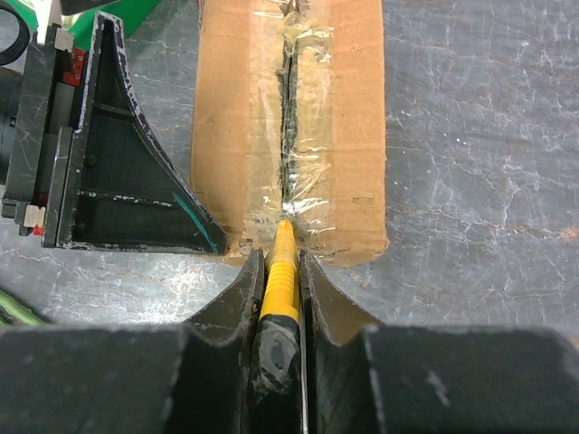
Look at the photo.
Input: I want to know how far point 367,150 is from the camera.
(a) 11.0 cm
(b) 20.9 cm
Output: b
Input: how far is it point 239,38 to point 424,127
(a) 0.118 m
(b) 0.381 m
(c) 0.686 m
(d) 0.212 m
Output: d
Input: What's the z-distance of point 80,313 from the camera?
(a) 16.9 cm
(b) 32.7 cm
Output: b
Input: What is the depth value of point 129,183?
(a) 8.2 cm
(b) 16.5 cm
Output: b
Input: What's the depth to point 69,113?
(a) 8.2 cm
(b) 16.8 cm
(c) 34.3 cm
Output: b
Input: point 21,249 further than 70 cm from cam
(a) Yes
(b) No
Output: b
